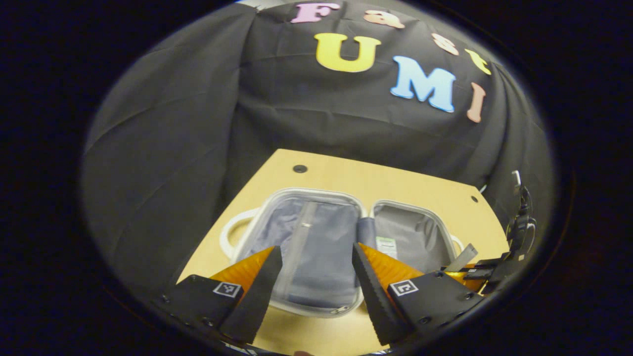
Which is the more faraway one, the surface at (287, 100) or the booth wall at (198, 123)?
[A] the surface at (287, 100)
[B] the booth wall at (198, 123)
A
Could you estimate how far the surface at (262, 293) is from the camera?
[A] 1 inch
[B] 3 inches
B
Can you estimate how far the surface at (202, 252) is from the booth wall at (198, 123)?
[A] 55 inches
[B] 199 inches
[C] 29 inches
[D] 104 inches
C
What's the spatial distance between the surface at (262, 293) and the surface at (260, 247)?
[A] 9 inches
[B] 21 inches
[C] 6 inches
[D] 14 inches
A
How far away from the viewer does the surface at (267, 149) sit?
[A] 109 inches
[B] 66 inches
[C] 40 inches
C
Estimate how far from the lens the surface at (198, 173) is.
[A] 28 inches
[B] 39 inches
A
